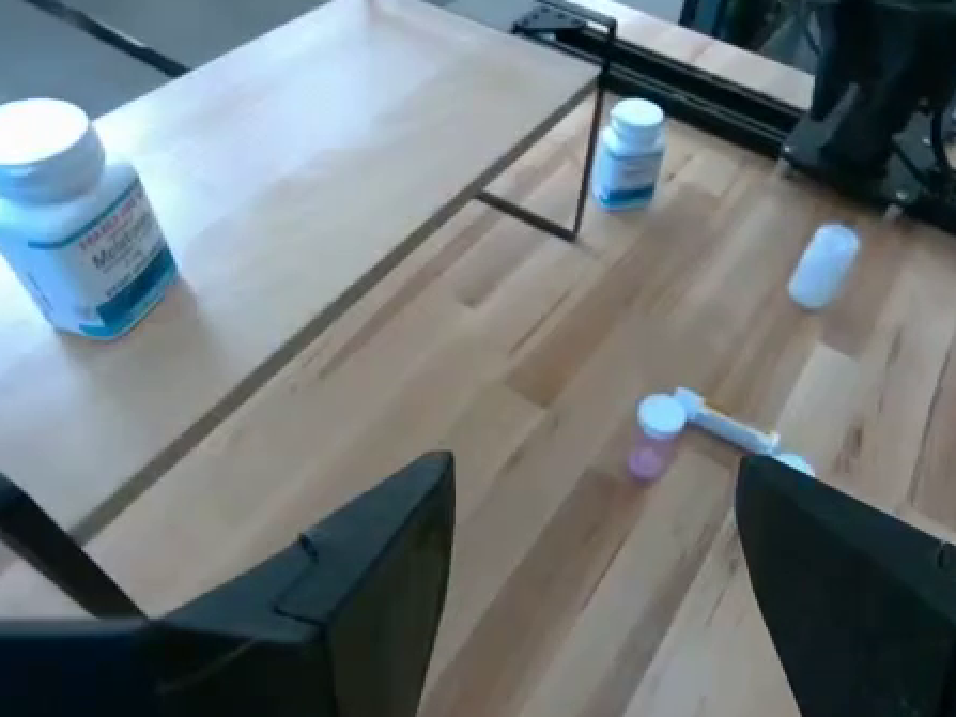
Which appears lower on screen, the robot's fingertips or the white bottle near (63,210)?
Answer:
The robot's fingertips
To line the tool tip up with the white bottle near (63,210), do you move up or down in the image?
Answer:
Up
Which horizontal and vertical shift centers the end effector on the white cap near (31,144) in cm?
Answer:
Left by 18.3cm, up by 4.7cm
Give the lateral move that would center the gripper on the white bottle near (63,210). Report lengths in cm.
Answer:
Left by 18.0cm
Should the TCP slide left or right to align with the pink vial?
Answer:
Right
